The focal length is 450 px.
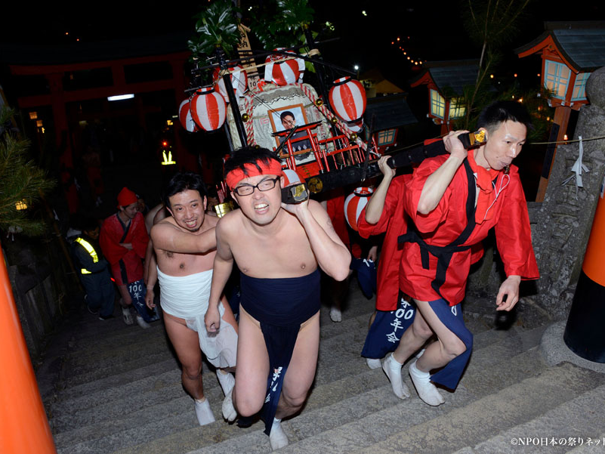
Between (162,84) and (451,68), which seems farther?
(162,84)

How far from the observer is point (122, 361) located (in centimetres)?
491

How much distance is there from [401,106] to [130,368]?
244 inches

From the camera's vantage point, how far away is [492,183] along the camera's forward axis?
2.87 metres

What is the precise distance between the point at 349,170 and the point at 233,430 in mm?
2179

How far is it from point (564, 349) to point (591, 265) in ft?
2.28

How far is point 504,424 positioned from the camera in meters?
2.74

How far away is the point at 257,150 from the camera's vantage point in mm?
2702

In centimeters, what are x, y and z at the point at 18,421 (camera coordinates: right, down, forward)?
(-114, 78, 181)

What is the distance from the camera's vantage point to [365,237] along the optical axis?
12.1ft

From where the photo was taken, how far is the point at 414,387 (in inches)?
140

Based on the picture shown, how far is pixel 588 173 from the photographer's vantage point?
13.5ft

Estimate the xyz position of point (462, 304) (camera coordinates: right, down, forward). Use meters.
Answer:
(1.85, 0.89, 5.22)

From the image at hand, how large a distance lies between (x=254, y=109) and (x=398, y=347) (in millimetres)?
3428

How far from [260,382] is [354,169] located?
5.97 ft

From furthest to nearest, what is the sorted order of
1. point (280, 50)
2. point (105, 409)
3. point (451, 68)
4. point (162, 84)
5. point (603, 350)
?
point (162, 84)
point (451, 68)
point (280, 50)
point (105, 409)
point (603, 350)

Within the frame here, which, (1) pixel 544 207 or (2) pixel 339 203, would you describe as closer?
(1) pixel 544 207

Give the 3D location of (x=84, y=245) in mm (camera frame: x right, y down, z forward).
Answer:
(-2835, 235, 5868)

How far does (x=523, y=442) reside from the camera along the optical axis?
2.46 metres

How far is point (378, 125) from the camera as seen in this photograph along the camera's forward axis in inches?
307

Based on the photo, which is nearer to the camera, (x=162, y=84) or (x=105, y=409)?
(x=105, y=409)

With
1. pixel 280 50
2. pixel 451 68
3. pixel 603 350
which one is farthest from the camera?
pixel 451 68

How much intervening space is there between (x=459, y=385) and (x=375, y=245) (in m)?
2.00
